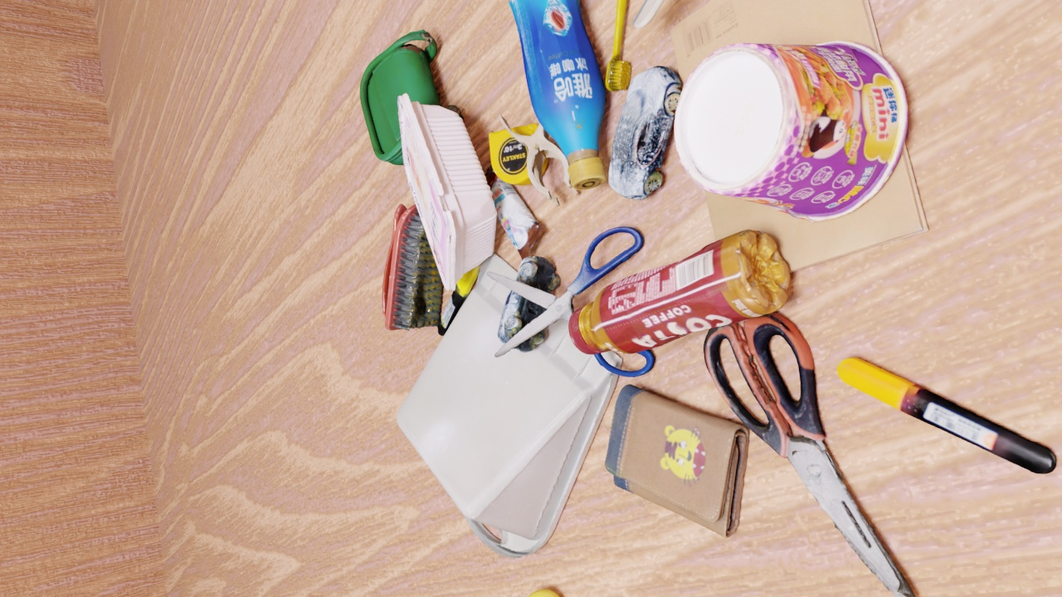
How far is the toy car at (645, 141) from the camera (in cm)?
60.2
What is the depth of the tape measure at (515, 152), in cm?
73.1
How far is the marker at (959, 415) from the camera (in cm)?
44.1
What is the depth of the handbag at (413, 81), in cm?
86.7
